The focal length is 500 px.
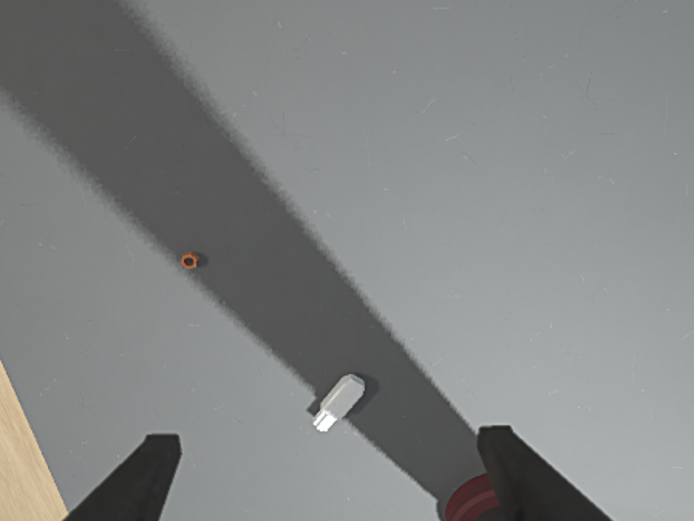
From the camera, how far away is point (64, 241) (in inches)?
12.80

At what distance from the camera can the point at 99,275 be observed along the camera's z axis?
1.101 feet

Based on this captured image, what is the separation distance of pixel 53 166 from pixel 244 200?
11.9 cm

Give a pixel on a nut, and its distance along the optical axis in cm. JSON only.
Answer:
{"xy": [189, 265], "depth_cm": 33.2}

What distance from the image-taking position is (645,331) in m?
0.37

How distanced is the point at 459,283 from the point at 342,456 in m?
0.17

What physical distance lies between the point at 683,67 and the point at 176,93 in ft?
0.98

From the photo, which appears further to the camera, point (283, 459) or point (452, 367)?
point (283, 459)

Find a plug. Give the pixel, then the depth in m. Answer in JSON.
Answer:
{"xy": [339, 401], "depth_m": 0.371}

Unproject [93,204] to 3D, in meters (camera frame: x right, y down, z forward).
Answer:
(-0.162, -0.036, 0.316)

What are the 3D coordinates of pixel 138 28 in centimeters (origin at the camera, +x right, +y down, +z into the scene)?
(-11.7, -13.0, 27.8)

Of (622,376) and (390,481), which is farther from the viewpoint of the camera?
(390,481)

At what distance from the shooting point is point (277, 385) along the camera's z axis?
37.7 centimetres

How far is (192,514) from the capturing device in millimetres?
425

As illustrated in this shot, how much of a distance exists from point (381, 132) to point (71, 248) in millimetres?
215

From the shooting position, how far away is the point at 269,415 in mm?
387

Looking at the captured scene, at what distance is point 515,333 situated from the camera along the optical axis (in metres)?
0.37

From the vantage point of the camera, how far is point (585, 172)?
1.058ft

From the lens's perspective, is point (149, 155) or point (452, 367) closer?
point (149, 155)
